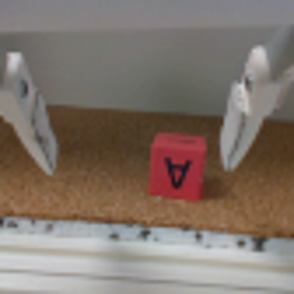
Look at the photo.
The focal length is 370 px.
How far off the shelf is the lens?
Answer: It's 0.107m up.
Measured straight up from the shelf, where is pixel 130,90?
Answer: It's 0.025m up.
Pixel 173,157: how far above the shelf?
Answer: It's 0.029m up.
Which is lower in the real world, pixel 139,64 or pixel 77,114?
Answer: Pixel 77,114 is lower.
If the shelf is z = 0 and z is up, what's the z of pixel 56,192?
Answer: Its height is 0.000m.
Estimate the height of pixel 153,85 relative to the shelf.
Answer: It's 0.033m up.
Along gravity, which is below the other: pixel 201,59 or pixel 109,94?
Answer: It's pixel 109,94.
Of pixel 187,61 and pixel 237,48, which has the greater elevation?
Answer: It's pixel 237,48.
